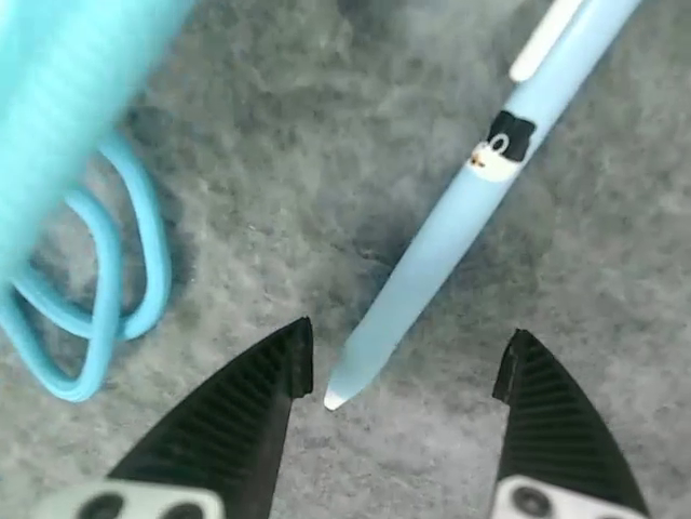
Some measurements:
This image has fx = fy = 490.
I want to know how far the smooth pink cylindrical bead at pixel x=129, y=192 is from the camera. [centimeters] No smooth pink cylindrical bead in this image
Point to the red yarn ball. No red yarn ball in view
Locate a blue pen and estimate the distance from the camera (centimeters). x=454, y=228, 10.9 centimeters
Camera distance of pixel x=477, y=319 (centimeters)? About 12.3 centimeters
